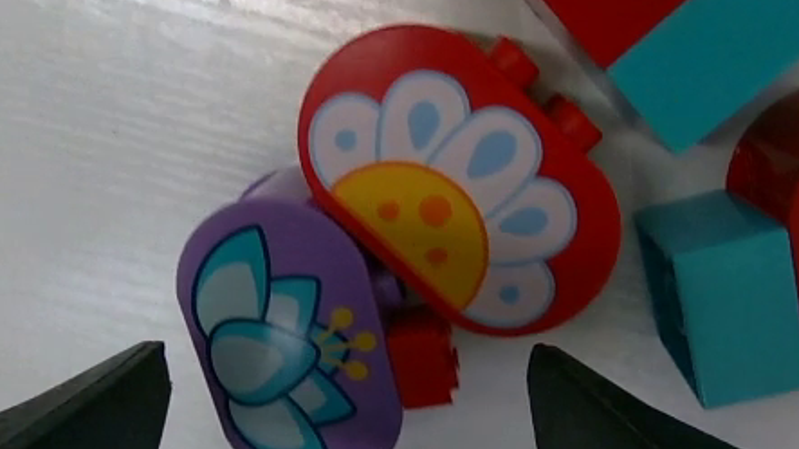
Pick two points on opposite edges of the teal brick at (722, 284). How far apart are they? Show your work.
Actual span ≈ 4.1 cm
Edge pixels: (705, 195), (745, 398)
Span in pixels = √((745 - 705)² + (398 - 195)²) = 207 px
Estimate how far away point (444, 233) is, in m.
0.125
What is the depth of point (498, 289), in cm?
12.8
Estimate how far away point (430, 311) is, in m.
0.137
